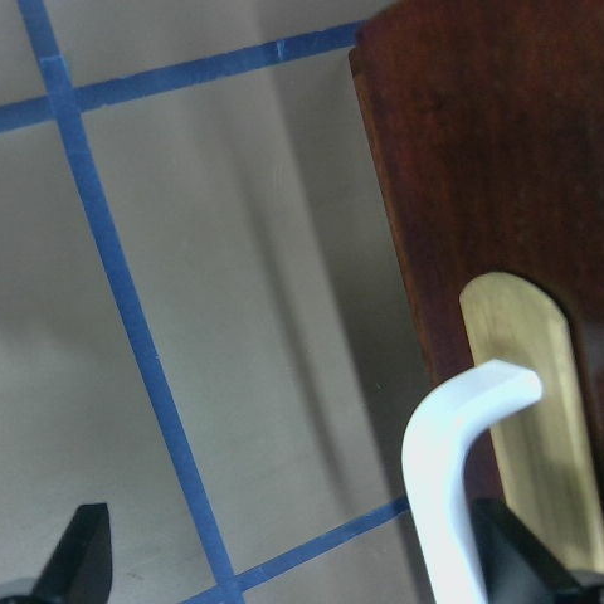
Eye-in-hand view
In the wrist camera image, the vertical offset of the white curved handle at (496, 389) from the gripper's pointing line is 0.034 m up.
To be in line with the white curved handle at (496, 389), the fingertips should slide 0.058 m right.
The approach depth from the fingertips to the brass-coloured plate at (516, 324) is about 0.010 m.
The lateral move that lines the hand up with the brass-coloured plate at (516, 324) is 0.066 m right.
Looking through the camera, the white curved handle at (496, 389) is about 0.159 m away.
